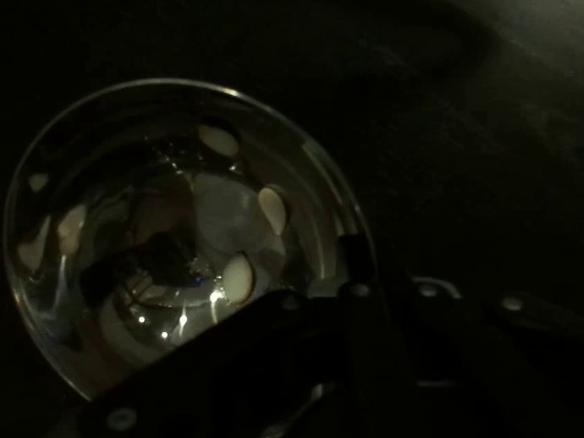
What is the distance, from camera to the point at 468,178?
31.8 cm

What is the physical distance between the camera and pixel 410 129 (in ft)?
1.018

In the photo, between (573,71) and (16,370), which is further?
(16,370)

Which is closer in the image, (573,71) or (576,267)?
(573,71)

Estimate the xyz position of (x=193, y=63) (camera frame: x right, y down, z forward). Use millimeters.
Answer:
(-61, -96, 309)

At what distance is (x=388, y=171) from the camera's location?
0.322m

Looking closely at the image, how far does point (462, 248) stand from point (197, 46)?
8.34 inches

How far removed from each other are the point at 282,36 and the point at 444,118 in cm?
10.8

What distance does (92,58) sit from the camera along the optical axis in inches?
12.42

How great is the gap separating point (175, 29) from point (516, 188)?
23.0 cm

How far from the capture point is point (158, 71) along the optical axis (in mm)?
314

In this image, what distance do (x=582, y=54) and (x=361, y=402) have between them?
0.911 ft

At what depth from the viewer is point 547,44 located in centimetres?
28.4

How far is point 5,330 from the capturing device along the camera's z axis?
1.360 ft

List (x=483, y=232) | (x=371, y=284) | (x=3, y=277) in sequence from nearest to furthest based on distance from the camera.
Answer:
(x=371, y=284) < (x=483, y=232) < (x=3, y=277)

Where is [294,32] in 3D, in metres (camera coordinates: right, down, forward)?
(0.001, -0.109, 0.296)

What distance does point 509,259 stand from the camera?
0.335 m

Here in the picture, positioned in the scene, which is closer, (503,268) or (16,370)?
(503,268)

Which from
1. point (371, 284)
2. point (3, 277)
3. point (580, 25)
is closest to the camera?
point (371, 284)

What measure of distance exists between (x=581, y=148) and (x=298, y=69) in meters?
0.172

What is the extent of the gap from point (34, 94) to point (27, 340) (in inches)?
8.37

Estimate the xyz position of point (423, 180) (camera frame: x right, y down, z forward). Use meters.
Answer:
(0.082, -0.024, 0.322)

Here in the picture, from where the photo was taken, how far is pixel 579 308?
34.2 centimetres
